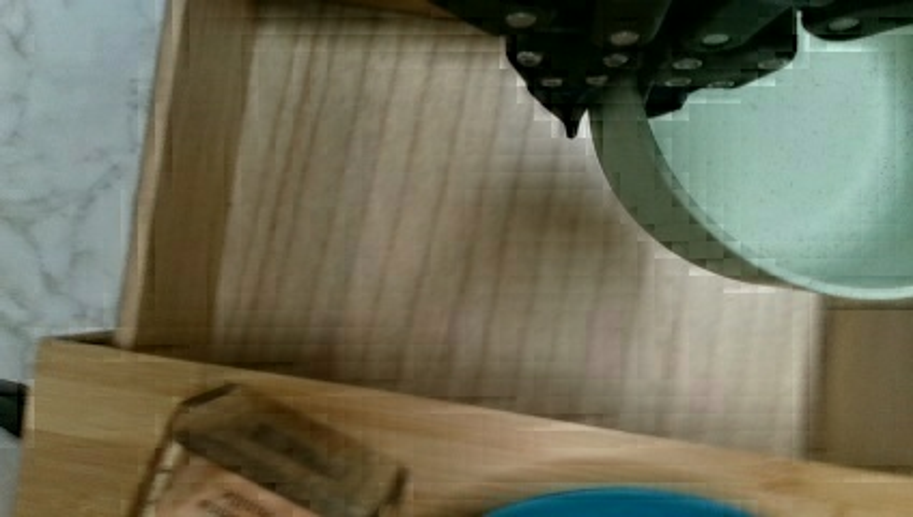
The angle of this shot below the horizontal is 86 deg.
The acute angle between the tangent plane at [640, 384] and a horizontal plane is 1 deg.
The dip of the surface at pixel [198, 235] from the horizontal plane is 89 deg.
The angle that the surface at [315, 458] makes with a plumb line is 6 deg.
